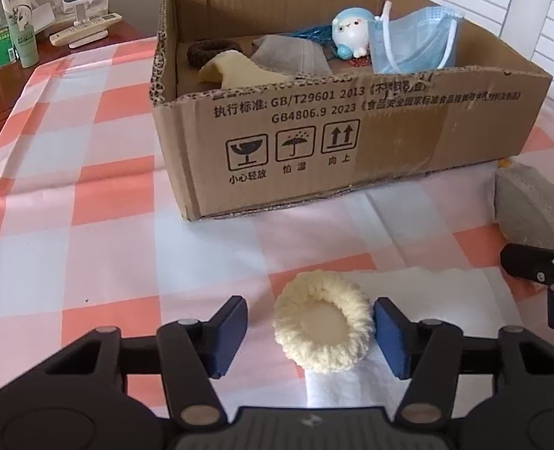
Input: Has pixel x=357, y=273 got more than 0.1 m of space between it and the camera? True or false?
Output: True.
Input: In this picture, how far from the camera is pixel x=337, y=372, in m?
Output: 0.143 m.
Input: need distance pixel x=98, y=109 to pixel x=357, y=273
In m, please.
Output: 0.252 m.
Input: Estimate how far pixel x=296, y=332 lies from pixel x=92, y=61 in the physical scene. In m, please.
Output: 0.372 m.
